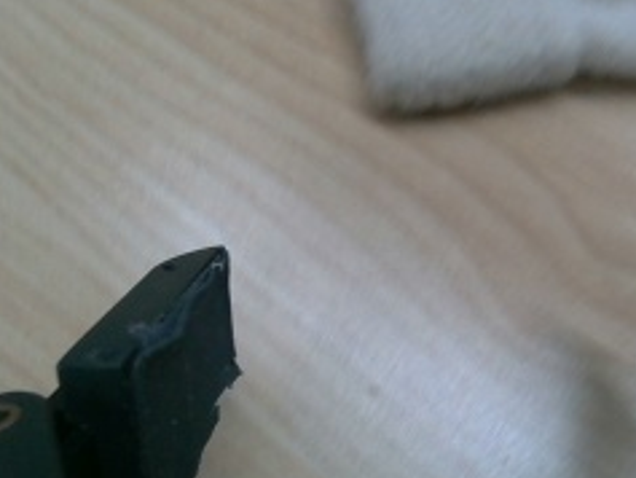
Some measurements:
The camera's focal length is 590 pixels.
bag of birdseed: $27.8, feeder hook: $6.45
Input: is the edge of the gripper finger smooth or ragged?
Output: its edge looks ragged and worn in places.
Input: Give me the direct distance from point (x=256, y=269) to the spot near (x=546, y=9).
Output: About 10 centimetres.
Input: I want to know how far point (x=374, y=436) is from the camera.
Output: About 11 centimetres.
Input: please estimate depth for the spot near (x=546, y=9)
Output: About 14 centimetres.
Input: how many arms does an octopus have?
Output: an octopus has eight arms.
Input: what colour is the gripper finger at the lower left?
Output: the gripper finger is black.
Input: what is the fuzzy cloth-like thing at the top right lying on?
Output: a wood-grain surface
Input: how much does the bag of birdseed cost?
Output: the bag of birdseed costs $27.8.
